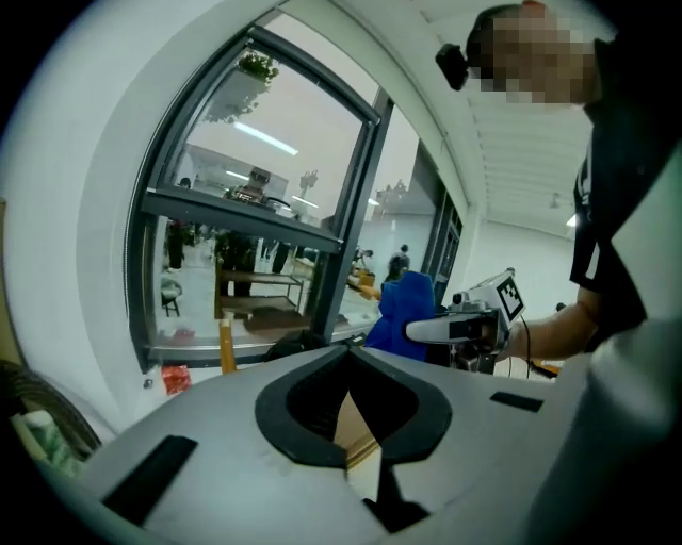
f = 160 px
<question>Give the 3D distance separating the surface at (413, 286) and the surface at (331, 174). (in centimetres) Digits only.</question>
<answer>79.3</answer>
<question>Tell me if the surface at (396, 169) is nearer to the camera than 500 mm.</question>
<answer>Nope.</answer>
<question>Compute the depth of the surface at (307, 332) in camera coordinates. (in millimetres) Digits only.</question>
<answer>817</answer>
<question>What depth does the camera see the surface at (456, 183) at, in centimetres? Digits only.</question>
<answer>178.9</answer>
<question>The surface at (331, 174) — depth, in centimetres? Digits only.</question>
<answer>76.5</answer>
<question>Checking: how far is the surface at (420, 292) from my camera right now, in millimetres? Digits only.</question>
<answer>190</answer>
